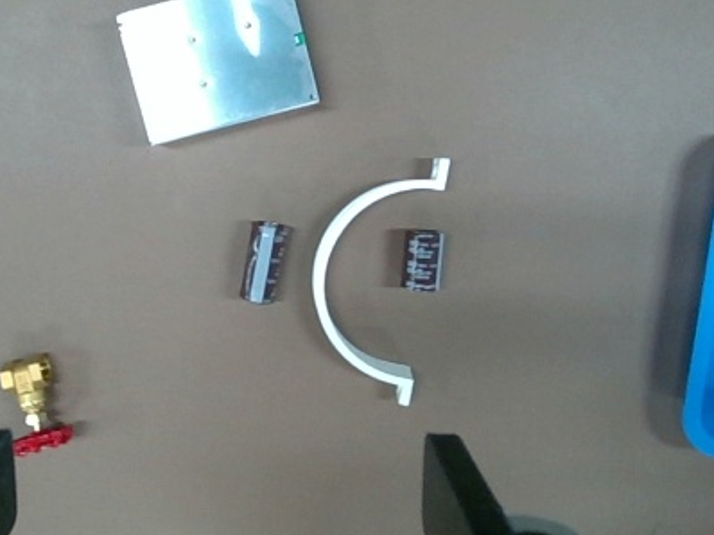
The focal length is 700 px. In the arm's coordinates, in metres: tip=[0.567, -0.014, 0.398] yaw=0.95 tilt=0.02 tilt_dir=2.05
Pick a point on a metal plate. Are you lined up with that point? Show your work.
Metal plate: pixel (217, 58)
Going straight down, the gripper lands at: (246, 250)
Offset right in the picture: about -0.018 m
Offset up in the picture: about 0.148 m
Picture right, in the arm's axes = (cos(yaw), sin(yaw)) = (cos(0.95), sin(0.95)) = (0.582, 0.813)
Picture up, in the arm's axes = (-sin(yaw), cos(yaw)) = (-0.813, 0.582)
Move = offset right * picture right + offset up * picture up = -0.018 * (0.582, 0.813) + 0.148 * (-0.813, 0.582) = (-0.131, 0.072) m
New position = tip + move = (0.567, -0.014) + (-0.131, 0.072) = (0.436, 0.058) m
Length of the move = sqrt((-0.131)^2 + 0.072^2) = 0.149 m
Lined up (within 0.02 m)? 0.149 >= 0.02, so no
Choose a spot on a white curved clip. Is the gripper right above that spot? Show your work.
White curved clip: pixel (393, 372)
Going straight down, the gripper lands at: (246, 250)
Offset right in the picture: about 0.118 m
Offset up in the picture: about -0.099 m
Picture right, in the arm's axes = (cos(yaw), sin(yaw)) = (cos(0.95), sin(0.95)) = (0.582, 0.813)
Picture up, in the arm's axes = (-sin(yaw), cos(yaw)) = (-0.813, 0.582)
Move = offset right * picture right + offset up * picture up = 0.118 * (0.582, 0.813) + (-0.099) * (-0.813, 0.582) = (0.149, 0.038) m
New position = tip + move = (0.567, -0.014) + (0.149, 0.038) = (0.716, 0.024) m
Length of the move = sqrt(0.149^2 + 0.038^2) = 0.154 m
Lined up (within 0.02 m)? 0.154 >= 0.02, so no
